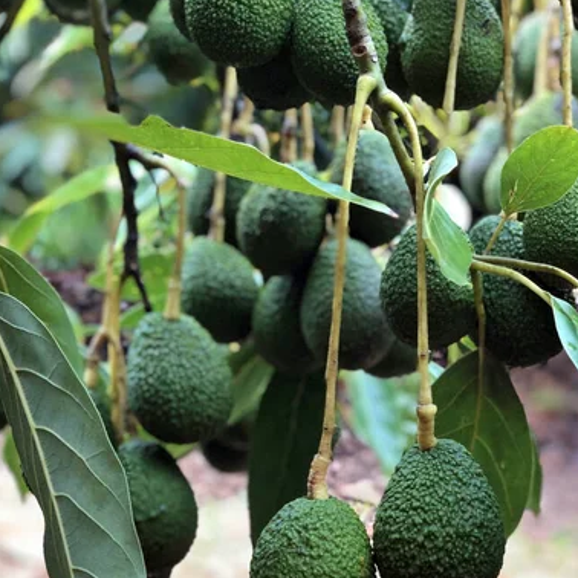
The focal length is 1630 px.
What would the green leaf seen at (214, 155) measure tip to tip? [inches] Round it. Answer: about 7 inches
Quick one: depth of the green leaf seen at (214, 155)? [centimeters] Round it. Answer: about 80 centimeters
